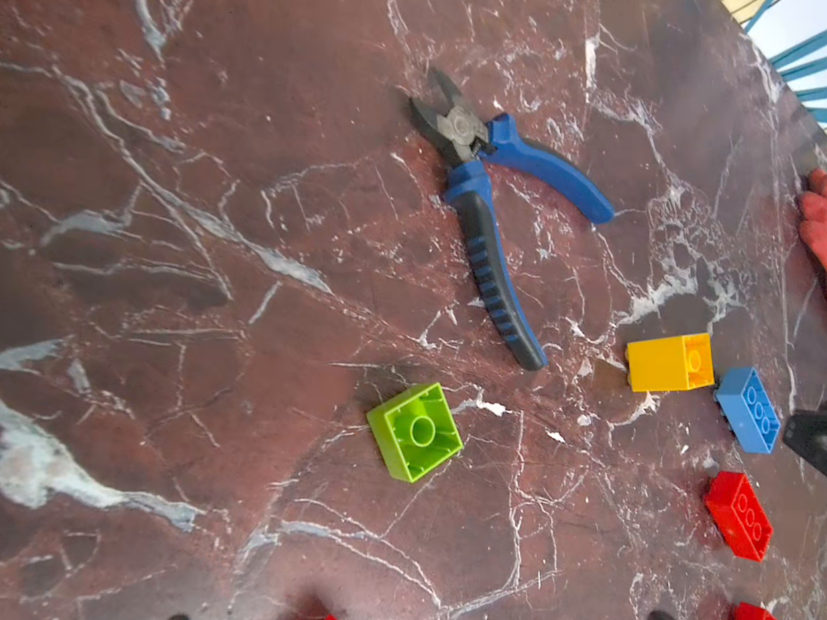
> Quick check: width of the small yellow plastic brick at (671, 365)?
A. 2.2 centimeters
B. 3.3 centimeters
B
> I need to know which of the small yellow plastic brick at (671, 365) and the marble is farther from the camera.
A. the small yellow plastic brick
B. the marble
A
> Between the marble at (121, 267) and the small yellow plastic brick at (671, 365), what's the distance?
A. 14.3 centimeters
B. 30.4 centimeters
B
